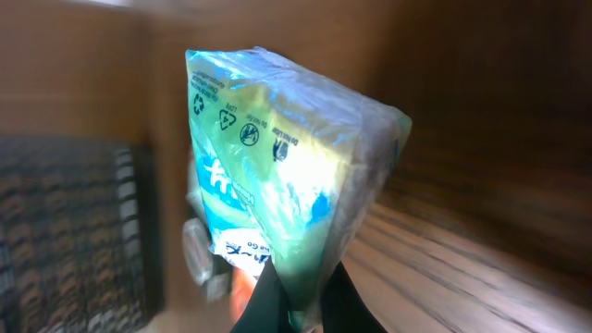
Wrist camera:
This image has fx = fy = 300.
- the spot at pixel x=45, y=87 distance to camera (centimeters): 69.0
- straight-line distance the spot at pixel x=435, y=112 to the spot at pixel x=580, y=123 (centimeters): 3.6
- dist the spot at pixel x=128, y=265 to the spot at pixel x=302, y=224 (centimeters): 54.3
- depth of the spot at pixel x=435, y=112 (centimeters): 9.7
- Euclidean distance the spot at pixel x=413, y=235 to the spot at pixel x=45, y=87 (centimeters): 87.4
